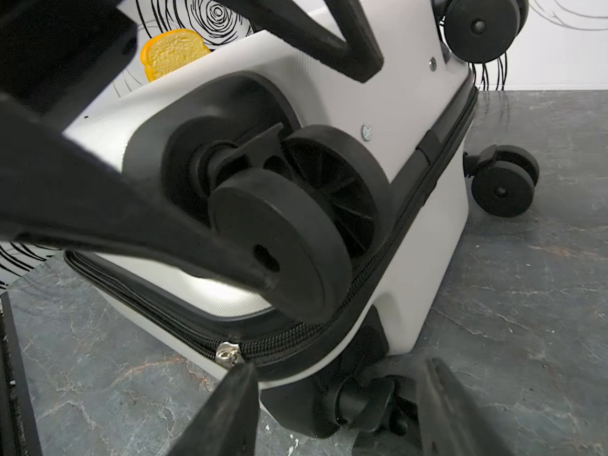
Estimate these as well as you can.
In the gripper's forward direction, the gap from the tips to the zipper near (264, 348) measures 50mm.
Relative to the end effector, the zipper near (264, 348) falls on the left.
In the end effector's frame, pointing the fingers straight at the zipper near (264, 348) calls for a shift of 35mm to the left and 52mm down.
